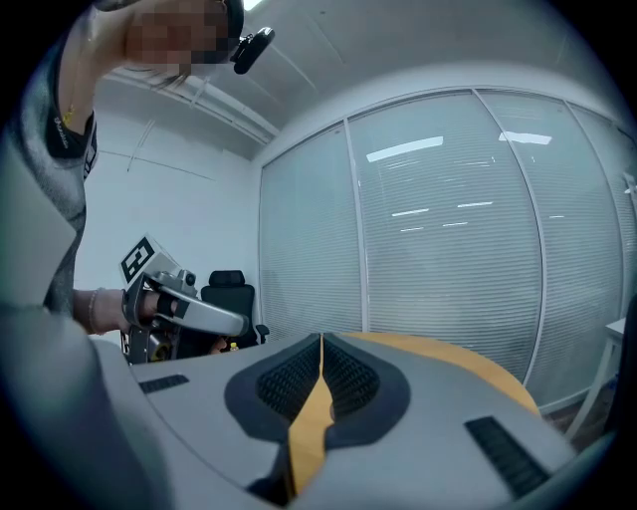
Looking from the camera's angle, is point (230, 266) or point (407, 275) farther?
point (230, 266)

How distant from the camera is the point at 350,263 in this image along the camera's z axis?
96.3 centimetres

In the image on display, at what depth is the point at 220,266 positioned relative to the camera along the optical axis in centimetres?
133.4

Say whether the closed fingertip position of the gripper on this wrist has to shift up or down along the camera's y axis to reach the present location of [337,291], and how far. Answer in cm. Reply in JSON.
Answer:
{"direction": "down", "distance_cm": 17.3}

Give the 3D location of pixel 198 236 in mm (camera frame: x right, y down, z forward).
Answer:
(-1156, -202, 1176)

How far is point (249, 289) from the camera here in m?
1.395

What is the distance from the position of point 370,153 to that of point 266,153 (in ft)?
4.076

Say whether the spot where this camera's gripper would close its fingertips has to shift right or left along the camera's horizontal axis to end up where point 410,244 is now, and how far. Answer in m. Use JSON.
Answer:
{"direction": "right", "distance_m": 0.510}

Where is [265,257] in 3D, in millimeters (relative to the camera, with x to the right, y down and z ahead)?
(-549, -6, 1412)

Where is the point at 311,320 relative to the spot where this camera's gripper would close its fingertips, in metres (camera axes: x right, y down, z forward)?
(-0.076, 0.428, 1.008)

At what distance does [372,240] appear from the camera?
89.8 cm

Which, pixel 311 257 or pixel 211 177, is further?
pixel 211 177

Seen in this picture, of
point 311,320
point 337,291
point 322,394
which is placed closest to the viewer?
point 322,394

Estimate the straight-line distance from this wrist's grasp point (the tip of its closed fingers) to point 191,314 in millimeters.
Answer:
140

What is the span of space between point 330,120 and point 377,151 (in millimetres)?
599

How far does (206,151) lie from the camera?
1.176 meters

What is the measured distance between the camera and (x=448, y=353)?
468 millimetres

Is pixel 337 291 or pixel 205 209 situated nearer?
pixel 337 291

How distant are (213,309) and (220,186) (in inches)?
68.19

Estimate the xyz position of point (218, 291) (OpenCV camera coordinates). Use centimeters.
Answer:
(-97.1, 31.3, 123.8)

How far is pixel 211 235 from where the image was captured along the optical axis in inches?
50.18

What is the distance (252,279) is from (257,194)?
0.921m

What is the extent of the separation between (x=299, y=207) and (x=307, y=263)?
47.0 cm

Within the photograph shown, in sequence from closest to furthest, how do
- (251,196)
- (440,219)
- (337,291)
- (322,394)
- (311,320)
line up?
(322,394) → (440,219) → (337,291) → (311,320) → (251,196)

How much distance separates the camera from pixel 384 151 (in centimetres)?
84.6

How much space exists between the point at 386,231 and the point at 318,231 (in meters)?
0.486

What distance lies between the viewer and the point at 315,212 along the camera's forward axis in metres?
1.120
